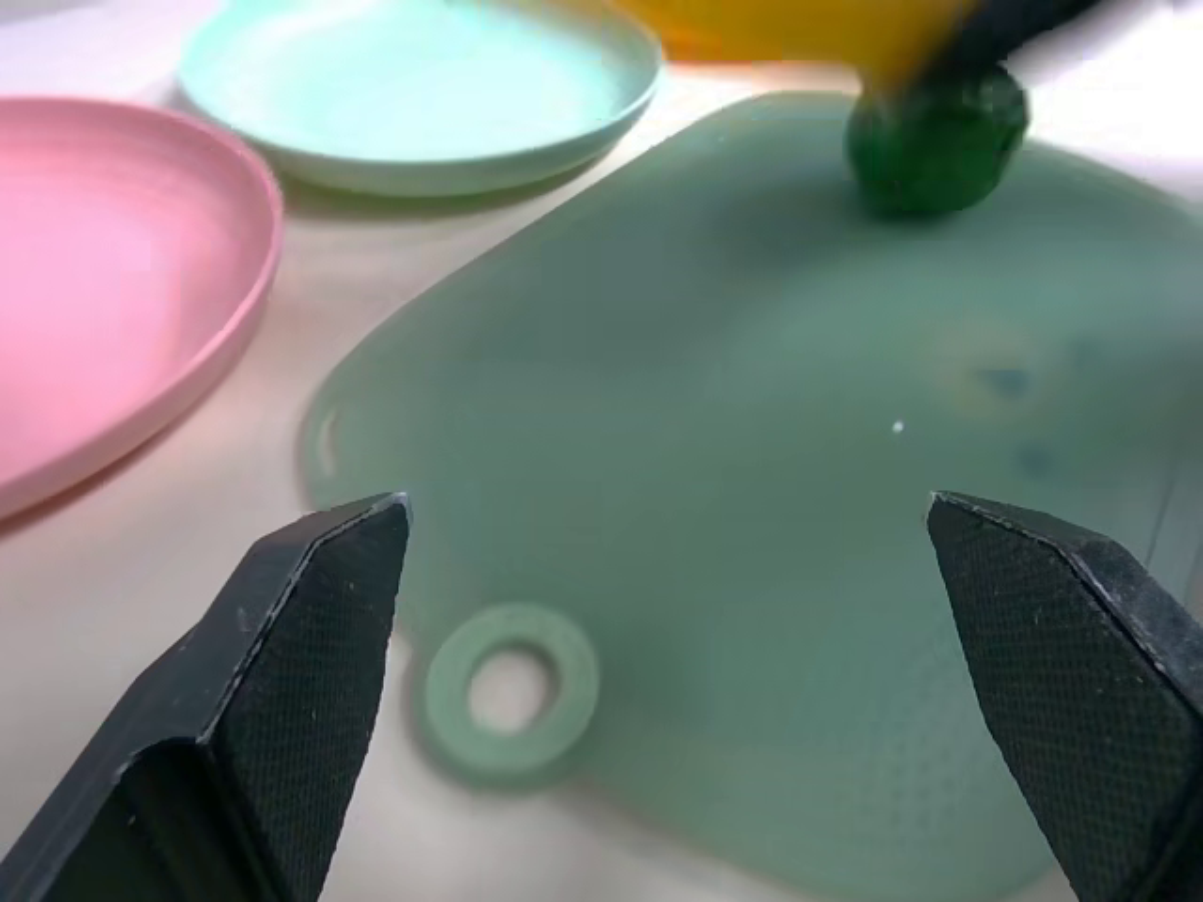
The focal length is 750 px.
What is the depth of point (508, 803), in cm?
13.8
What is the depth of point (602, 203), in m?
0.271
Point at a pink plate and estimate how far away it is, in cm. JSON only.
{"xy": [140, 217], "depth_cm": 25.4}
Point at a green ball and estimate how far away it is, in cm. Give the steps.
Pixel: (929, 151)
Endpoints: (852, 165), (1025, 129)
Size in the image = sqrt((1025 - 852)**2 + (165 - 129)**2) = 177 px
Actual size ~ 5.5 cm
Distance = focal length * actual size / size in the image = 750 * 5.5 / 177 = 23.3 cm
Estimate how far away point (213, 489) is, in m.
0.186
